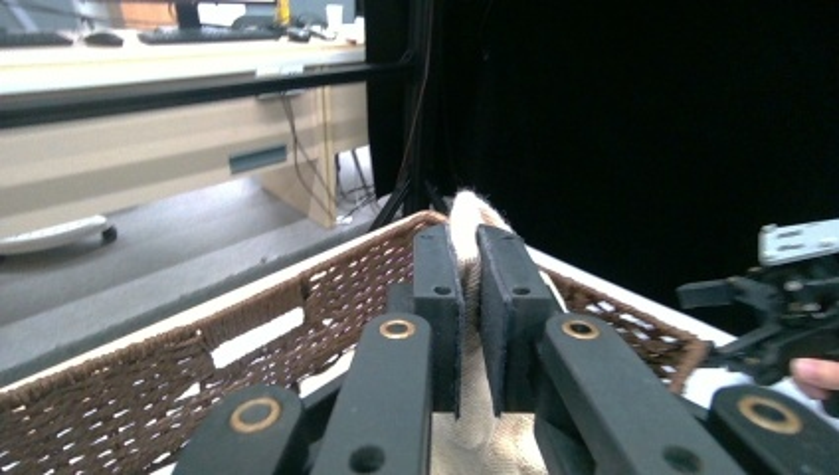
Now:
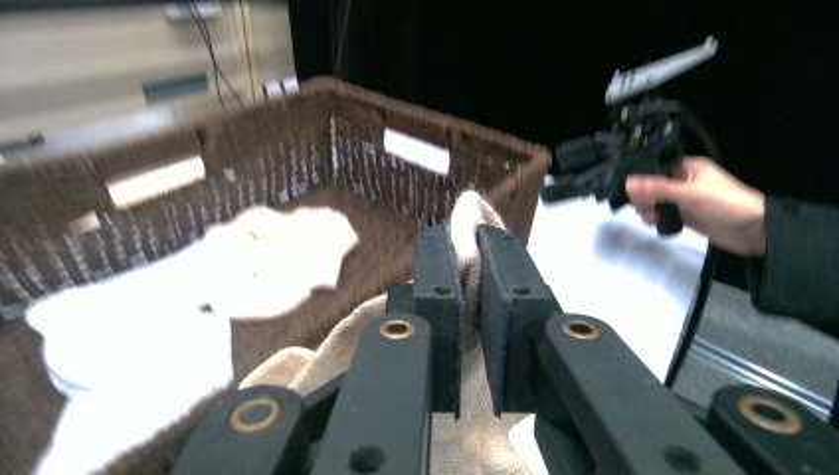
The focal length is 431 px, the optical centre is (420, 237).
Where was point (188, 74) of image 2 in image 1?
[271, 146]
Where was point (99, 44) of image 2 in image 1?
[196, 122]
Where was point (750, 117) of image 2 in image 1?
out of view
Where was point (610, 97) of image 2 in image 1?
[768, 257]
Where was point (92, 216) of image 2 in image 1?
[194, 386]
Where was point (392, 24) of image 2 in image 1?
[465, 98]
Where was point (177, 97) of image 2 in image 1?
[258, 167]
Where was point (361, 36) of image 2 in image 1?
[434, 110]
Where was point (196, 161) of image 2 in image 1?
[297, 311]
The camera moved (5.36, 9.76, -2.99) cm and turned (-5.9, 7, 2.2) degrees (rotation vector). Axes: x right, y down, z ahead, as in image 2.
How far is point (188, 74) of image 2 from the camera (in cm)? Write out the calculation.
Same point in image 1: (271, 146)
Lens distortion: small
With the camera's turn undone = (271, 146) rotated by (5.9, -7, -2.2) degrees = (199, 100)
Parallax in y = 100 - 74 = 26 px
Pixels from centre = 100 - 237 = -137 px
Depth = (focal length × move down - pixels from centre × move ahead) / parallax = (431 × 9.76 - (-137) × (-2.99)) / 26 = (4206.56 - 409.63) / 26 = 3796.93 / 26 = 146.0 cm
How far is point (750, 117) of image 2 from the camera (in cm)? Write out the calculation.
Same point in image 1: out of view, so can't triangulate
Depth by eye ≈ 100.3 cm
